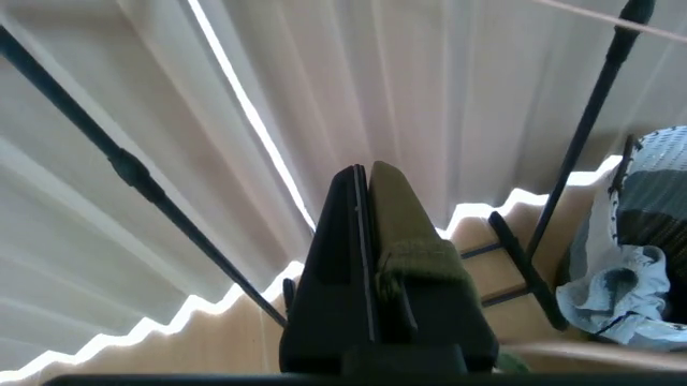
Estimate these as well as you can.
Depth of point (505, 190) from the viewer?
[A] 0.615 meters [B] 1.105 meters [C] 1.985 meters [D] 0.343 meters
B
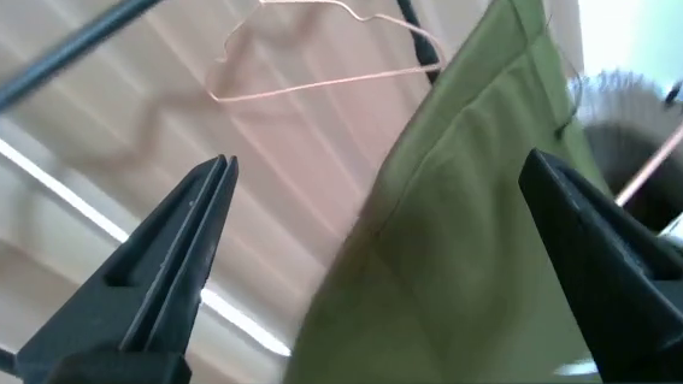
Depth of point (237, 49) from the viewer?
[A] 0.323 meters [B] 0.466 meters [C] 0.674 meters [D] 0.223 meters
C
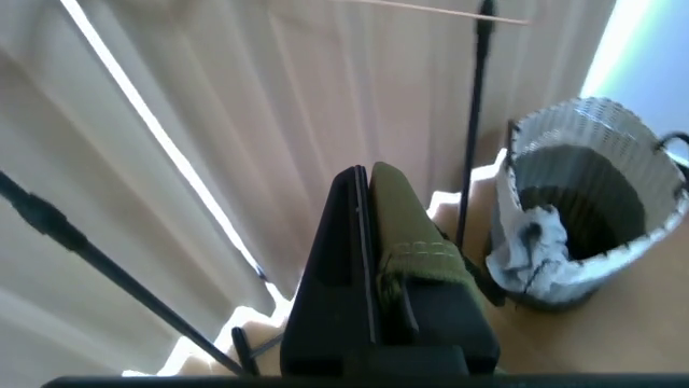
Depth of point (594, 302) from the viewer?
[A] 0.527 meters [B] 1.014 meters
B
